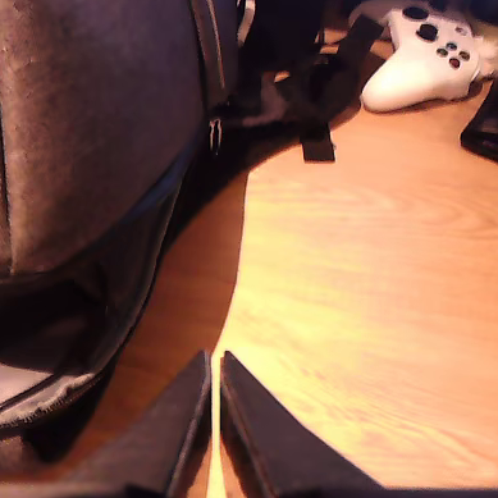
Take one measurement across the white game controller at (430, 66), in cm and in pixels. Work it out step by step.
Physical size ≈ 7.7 cm
Edges: (391, 55), (474, 80)
Size in the image = sqrt((474 - 391)^2 + (80 - 55)^2) = 87 px
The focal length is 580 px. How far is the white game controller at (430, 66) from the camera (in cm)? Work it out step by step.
Distance from the camera = focal length * physical size / size in the image = 580 * 7.7 / 87 = 51.3 cm
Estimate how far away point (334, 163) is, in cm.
49.4
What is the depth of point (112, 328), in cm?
27.6
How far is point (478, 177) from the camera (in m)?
0.48
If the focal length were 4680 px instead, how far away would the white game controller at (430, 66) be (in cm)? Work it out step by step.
Distance from the camera = focal length * physical size / size in the image = 4680 * 7.7 / 87 = 414.2 cm
